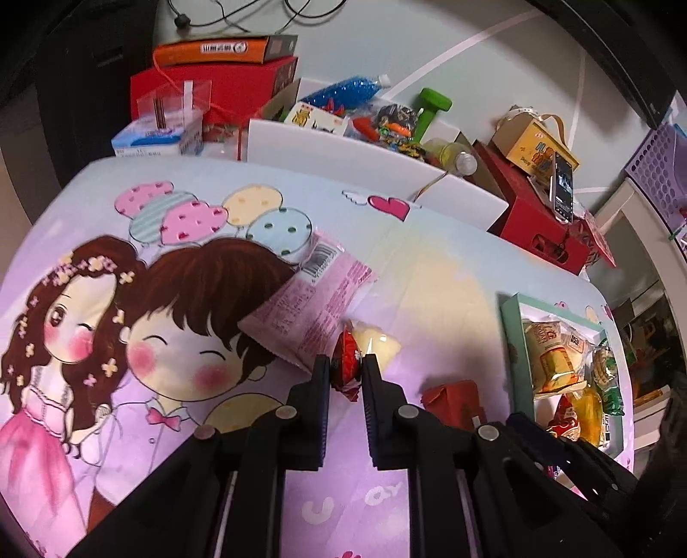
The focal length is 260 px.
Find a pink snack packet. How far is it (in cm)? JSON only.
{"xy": [309, 301], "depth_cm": 17.1}
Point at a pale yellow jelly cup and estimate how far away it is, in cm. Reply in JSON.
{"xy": [380, 341], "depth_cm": 17.3}
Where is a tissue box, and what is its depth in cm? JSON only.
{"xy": [157, 140], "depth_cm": 27.0}
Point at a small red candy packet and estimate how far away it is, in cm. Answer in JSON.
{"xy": [346, 359], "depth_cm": 11.5}
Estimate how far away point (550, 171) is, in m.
0.45
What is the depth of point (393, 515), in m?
0.14
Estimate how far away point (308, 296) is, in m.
0.17
